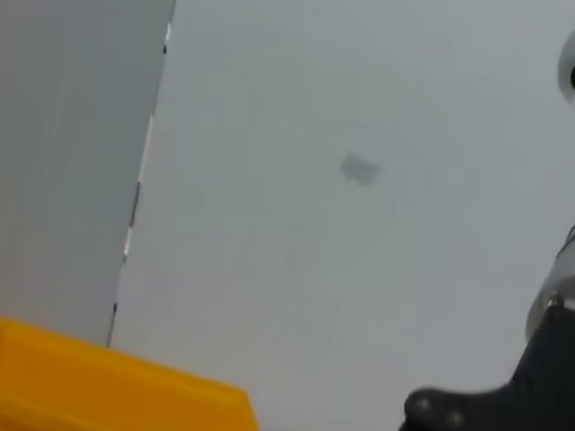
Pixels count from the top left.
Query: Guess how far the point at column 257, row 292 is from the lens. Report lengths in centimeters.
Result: Around 89.4 cm.
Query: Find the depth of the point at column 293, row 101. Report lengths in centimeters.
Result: Around 87.8 cm.
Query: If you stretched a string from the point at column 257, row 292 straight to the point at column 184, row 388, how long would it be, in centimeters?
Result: Around 28.7 cm.
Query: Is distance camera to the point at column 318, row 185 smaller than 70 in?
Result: Yes.
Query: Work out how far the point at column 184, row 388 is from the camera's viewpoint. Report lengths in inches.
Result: Around 24.1 in.
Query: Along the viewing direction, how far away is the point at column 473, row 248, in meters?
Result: Around 0.859 m.
